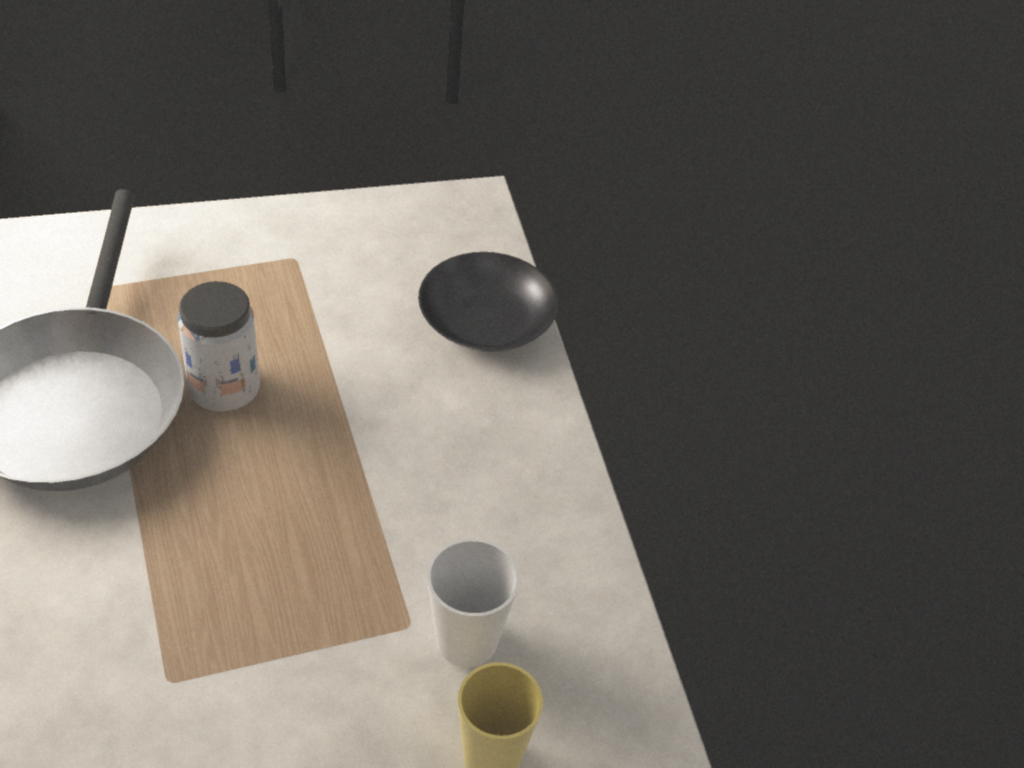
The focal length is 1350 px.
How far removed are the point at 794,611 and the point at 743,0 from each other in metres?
1.799

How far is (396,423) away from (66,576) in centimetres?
36.8

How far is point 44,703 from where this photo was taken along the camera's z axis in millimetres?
1197

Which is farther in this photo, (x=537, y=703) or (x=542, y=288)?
(x=542, y=288)

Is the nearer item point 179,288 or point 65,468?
point 65,468

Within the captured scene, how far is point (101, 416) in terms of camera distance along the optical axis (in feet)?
4.646

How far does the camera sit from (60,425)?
55.27 inches

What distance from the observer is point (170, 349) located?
1.432 m

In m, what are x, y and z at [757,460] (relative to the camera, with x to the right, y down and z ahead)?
(0.430, 0.134, 2.367)

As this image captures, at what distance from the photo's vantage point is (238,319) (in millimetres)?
1355

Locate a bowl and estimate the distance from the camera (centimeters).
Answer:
(488, 301), 157.8 centimeters

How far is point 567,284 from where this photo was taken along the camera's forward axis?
263.0cm

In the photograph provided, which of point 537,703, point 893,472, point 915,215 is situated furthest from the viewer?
point 915,215

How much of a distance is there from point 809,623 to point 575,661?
978mm

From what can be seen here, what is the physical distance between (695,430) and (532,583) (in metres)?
1.127

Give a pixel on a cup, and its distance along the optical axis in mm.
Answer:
(498,712), 1186 mm

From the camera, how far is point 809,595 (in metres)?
2.183

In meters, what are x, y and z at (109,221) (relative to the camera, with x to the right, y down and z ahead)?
(-0.455, -0.184, 1.529)

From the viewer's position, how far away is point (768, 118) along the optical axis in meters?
3.049
